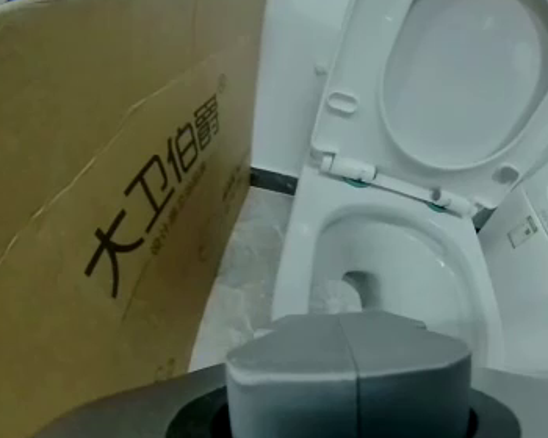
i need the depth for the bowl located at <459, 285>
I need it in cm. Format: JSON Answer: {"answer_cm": 32.1}
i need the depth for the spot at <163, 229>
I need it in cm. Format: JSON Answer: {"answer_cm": 34.7}
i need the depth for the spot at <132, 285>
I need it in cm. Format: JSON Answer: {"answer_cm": 28.7}
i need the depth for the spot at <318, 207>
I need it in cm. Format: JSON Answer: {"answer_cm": 34.5}
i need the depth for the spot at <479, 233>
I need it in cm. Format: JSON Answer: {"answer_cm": 65.1}
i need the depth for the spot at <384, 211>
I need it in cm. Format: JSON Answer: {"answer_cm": 37.6}
